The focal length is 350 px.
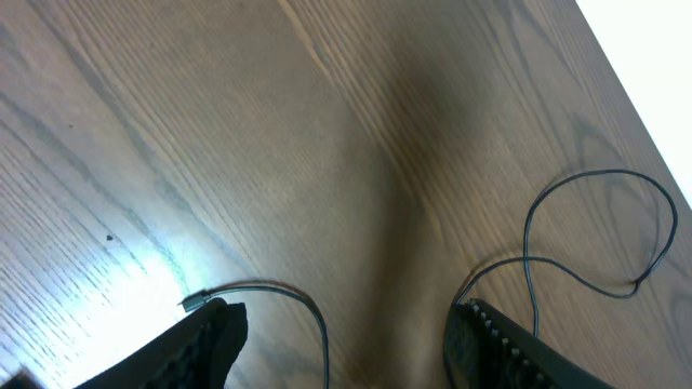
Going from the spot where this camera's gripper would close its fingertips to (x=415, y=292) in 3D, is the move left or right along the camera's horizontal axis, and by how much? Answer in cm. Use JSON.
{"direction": "right", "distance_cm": 7.7}

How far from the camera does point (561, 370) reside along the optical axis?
60mm

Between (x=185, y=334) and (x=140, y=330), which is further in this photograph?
(x=140, y=330)

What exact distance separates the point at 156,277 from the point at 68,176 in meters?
0.12

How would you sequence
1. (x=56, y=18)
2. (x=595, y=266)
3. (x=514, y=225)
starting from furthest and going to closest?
(x=595, y=266) → (x=514, y=225) → (x=56, y=18)

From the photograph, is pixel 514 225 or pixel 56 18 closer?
pixel 56 18

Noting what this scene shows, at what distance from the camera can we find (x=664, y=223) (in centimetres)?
50.0

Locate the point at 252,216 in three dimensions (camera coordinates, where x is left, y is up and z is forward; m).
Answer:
(0.097, -0.022, 0.355)

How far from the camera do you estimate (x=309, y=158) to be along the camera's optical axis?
14.59 inches

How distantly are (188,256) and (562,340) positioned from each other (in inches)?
18.30

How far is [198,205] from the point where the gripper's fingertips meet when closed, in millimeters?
287

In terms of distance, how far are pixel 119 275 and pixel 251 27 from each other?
0.27m

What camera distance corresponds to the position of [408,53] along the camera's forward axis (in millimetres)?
401

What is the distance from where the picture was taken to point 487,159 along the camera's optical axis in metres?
0.42

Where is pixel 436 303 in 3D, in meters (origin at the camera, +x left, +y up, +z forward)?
(-0.102, -0.125, 0.405)

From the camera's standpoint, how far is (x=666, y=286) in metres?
0.50

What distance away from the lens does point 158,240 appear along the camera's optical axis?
0.33 meters

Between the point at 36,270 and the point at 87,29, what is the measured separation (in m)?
0.22

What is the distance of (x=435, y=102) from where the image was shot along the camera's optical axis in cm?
40.9

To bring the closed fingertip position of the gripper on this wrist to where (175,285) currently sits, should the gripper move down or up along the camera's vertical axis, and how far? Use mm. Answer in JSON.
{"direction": "down", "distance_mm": 54}

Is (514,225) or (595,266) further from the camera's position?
(595,266)

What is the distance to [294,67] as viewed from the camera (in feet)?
1.21

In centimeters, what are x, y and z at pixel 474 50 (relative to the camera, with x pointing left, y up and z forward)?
(-15.2, 17.5, 42.3)

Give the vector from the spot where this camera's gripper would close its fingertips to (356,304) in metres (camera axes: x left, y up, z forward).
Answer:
(-0.010, -0.085, 0.286)

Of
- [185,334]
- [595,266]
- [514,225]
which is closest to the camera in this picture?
[185,334]

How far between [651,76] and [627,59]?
3.5cm

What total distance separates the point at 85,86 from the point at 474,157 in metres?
0.41
